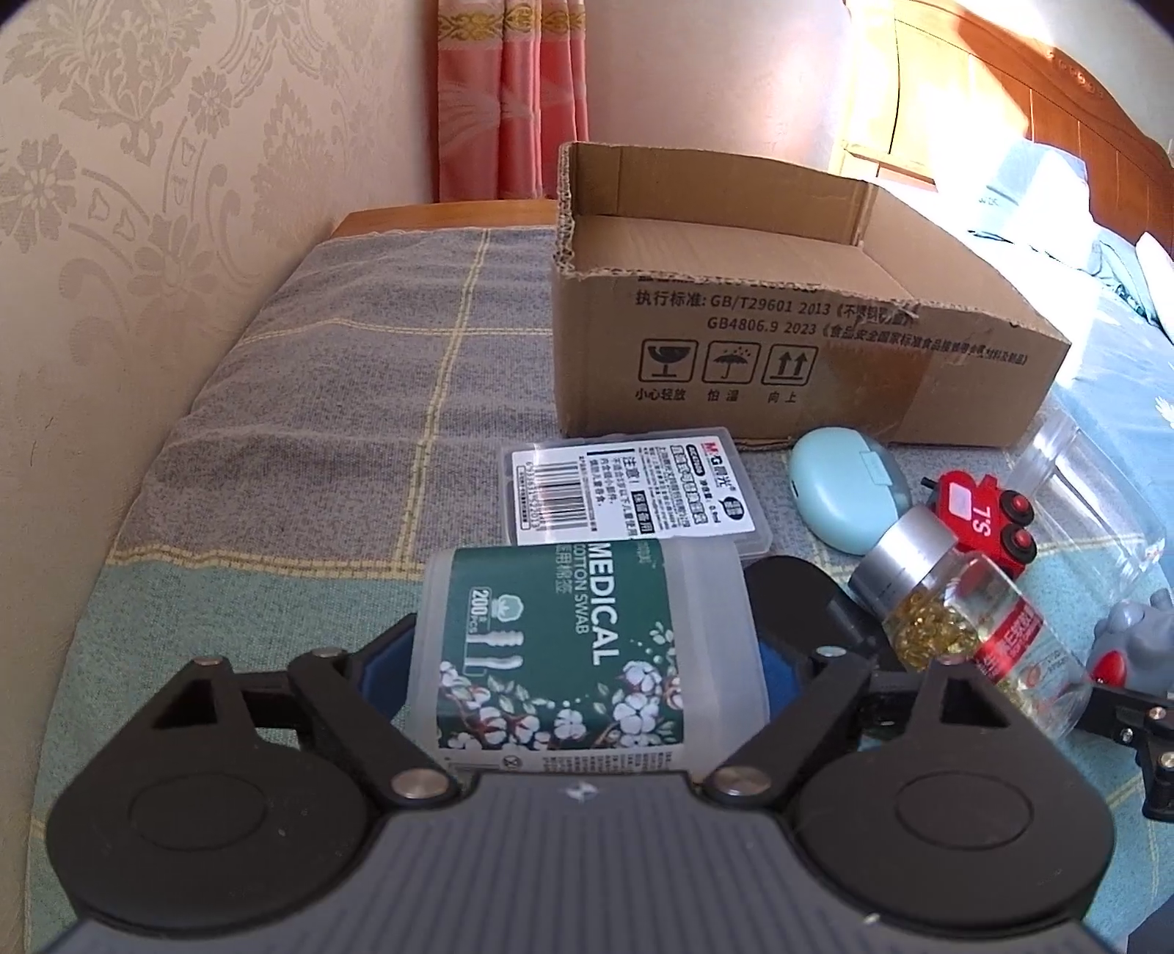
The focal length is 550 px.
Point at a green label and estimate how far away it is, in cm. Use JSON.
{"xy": [560, 654], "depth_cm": 12.2}
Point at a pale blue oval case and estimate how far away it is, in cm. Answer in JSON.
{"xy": [850, 488], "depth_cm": 18.8}
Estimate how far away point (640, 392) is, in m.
0.203
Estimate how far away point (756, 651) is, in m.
0.121
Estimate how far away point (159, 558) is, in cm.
17.4
